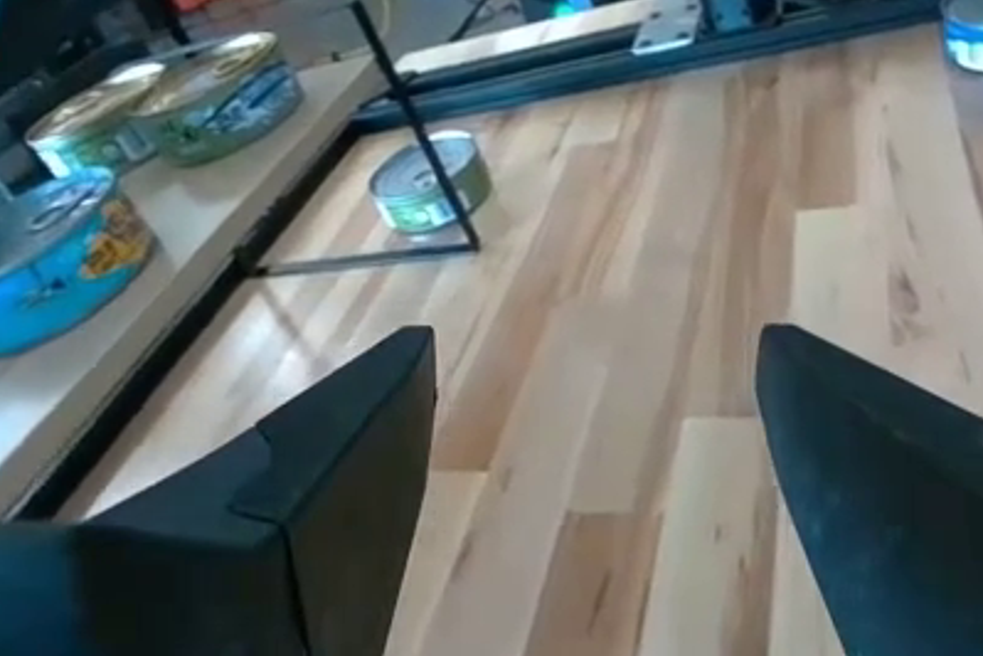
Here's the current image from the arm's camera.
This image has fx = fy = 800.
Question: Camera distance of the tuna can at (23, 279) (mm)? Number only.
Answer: 294

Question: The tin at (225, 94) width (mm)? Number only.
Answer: 78

